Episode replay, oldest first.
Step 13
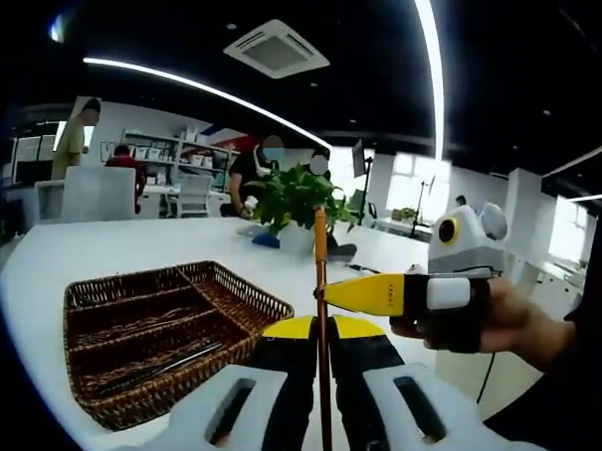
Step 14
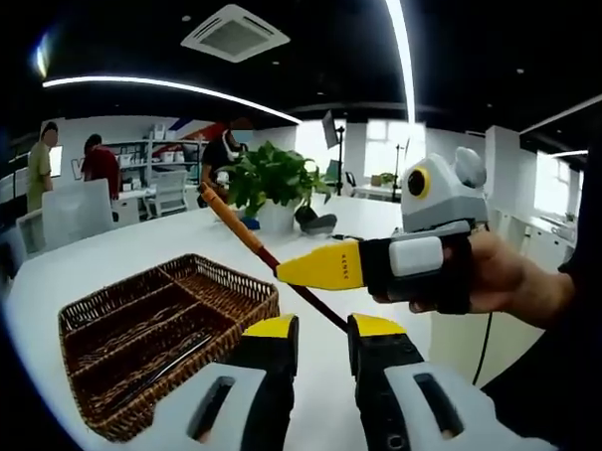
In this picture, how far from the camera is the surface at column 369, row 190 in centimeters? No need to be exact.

320

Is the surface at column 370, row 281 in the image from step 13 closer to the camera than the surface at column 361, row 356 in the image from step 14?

no

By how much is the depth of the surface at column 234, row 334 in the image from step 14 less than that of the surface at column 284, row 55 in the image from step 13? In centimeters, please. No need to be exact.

143

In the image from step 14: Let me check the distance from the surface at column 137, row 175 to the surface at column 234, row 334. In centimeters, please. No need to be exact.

441

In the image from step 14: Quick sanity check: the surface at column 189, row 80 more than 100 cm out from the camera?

yes

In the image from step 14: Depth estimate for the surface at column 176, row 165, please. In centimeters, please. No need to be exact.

363

